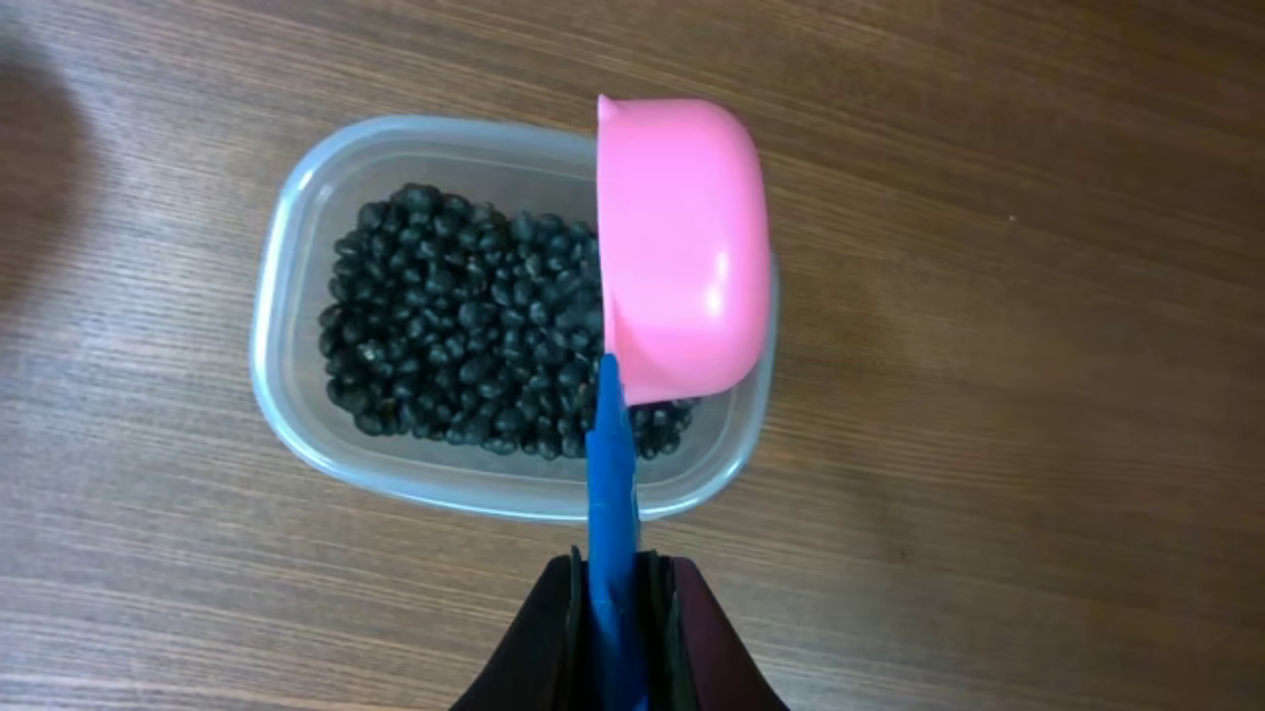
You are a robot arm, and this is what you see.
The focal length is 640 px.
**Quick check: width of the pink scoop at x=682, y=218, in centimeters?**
Best guess: 3.4 cm.

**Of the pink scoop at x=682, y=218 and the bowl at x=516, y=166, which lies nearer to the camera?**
Should be the pink scoop.

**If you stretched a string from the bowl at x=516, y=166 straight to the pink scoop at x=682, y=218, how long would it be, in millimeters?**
I get 100 mm.

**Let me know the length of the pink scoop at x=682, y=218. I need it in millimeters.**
Approximately 66 mm.

